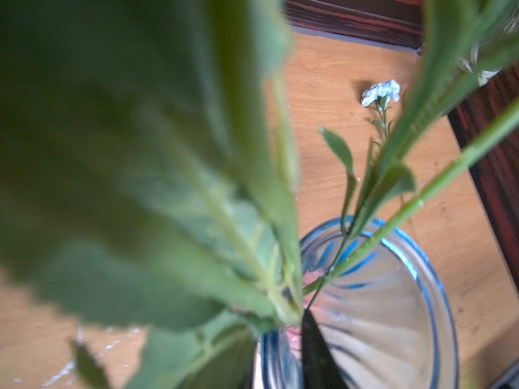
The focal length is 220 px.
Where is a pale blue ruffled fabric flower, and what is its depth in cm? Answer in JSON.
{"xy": [388, 88], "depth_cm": 42.9}
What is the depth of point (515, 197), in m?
0.504
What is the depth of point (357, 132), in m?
0.437
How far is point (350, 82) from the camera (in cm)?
46.6
